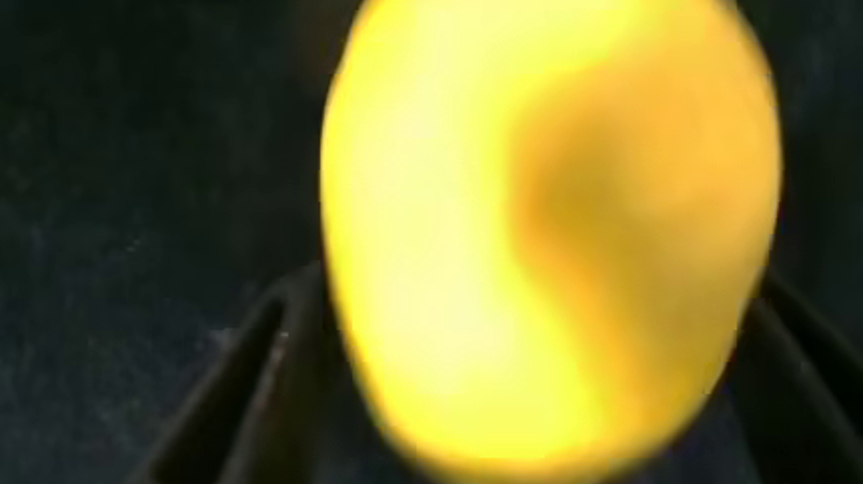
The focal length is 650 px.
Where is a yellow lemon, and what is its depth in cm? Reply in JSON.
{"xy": [549, 145], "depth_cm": 6.6}
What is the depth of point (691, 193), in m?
0.071
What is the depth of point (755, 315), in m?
0.098
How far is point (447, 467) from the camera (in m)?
0.082
